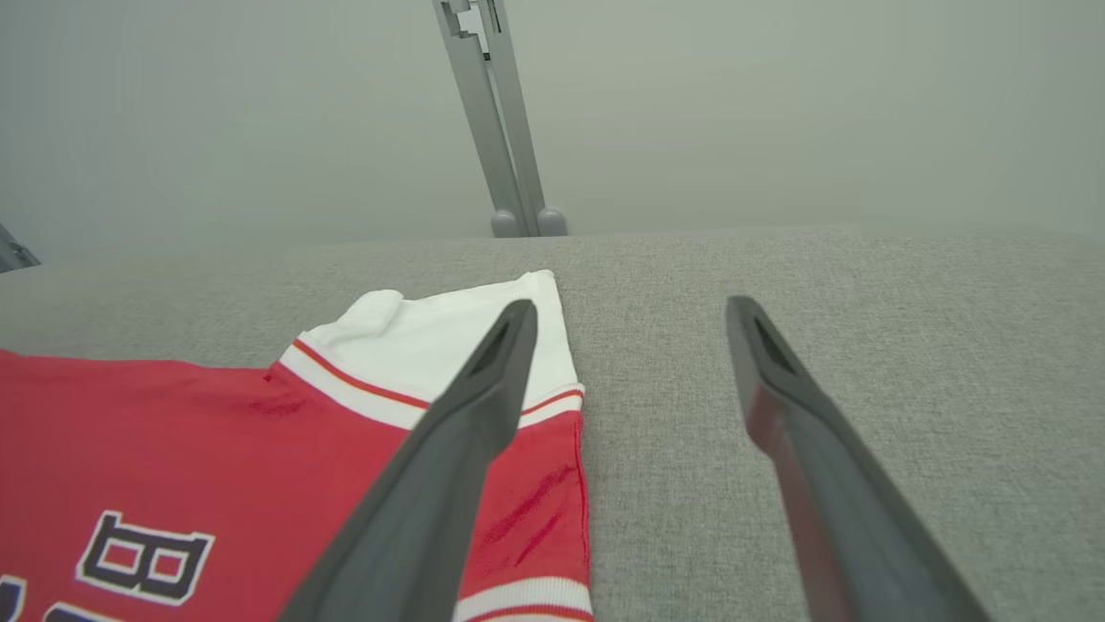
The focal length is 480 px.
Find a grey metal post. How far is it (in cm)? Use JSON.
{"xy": [480, 85], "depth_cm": 57.3}
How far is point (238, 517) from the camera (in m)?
0.185
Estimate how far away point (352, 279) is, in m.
0.334
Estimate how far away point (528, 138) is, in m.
0.606
